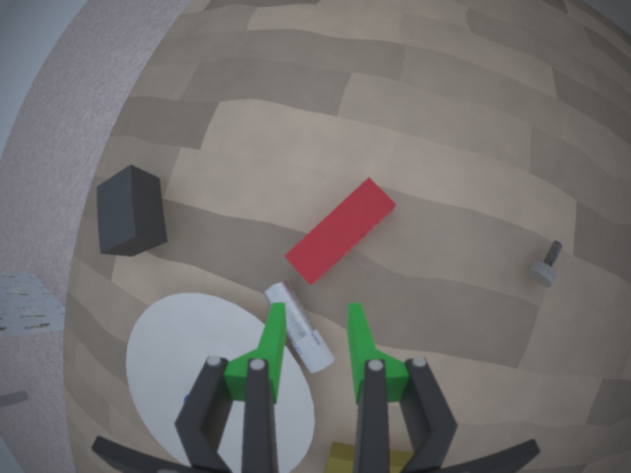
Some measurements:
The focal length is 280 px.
Tell me how far it is between the battery at column 301, row 328 and the surface at column 604, row 312. 29.4 cm
From the camera, how far is the bolt at column 544, row 270? 16.0 cm
Is the plate at column 179, row 359 in excess of 30 cm from the lens? No
How far off is the block at column 340, row 231 from whoever took this picture? 19.3 cm
Tell me the distance from the viewpoint to the surface at column 342, row 285. 20.7 cm
Using depth, how far is the surface at column 342, row 285 from the block at column 340, row 231? 4.3 cm
What's the distance to the battery at column 301, row 328 from the camera position? 18.8 cm
Compute the depth of the surface at column 353, row 45 in camera coordinates. 23.2 cm
